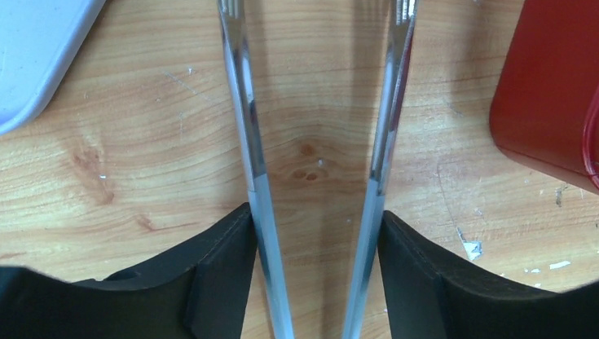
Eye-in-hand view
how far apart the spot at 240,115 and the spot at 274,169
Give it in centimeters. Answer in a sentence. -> They're about 2.6 cm apart.
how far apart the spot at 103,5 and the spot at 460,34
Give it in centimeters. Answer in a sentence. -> They're about 13.3 cm apart.
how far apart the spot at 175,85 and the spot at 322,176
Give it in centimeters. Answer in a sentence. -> They're about 7.0 cm apart.
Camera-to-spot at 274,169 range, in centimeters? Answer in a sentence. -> I'd estimate 14.9 cm.
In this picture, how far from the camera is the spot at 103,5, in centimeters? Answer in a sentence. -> I'd estimate 13.0 cm.
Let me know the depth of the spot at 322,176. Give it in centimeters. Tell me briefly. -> 14.9 cm.
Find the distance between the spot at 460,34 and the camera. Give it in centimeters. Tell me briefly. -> Maybe 13.3 cm.
